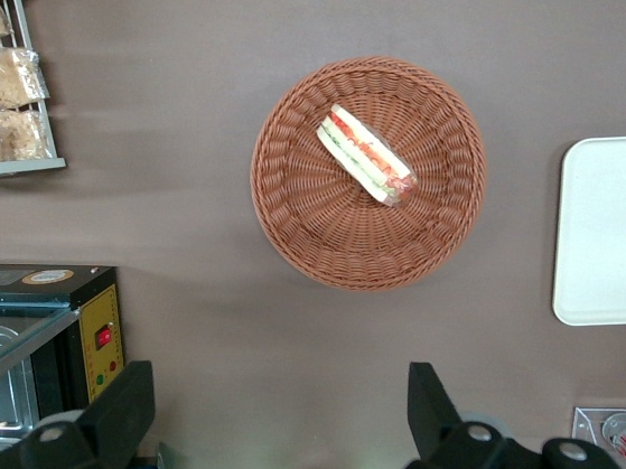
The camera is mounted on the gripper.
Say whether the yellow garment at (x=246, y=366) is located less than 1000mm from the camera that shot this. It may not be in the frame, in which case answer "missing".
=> missing
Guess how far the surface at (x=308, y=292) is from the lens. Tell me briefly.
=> Somewhere near 639mm.
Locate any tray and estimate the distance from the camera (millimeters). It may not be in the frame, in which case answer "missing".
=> (x=615, y=230), 593mm
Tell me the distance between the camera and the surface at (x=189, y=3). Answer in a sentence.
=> The surface at (x=189, y=3) sits about 559mm away.
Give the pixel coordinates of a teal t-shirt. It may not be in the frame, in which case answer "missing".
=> missing
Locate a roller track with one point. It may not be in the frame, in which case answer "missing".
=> missing
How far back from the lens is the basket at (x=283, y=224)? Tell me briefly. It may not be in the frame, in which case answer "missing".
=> Approximately 583mm.
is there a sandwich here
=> Yes.
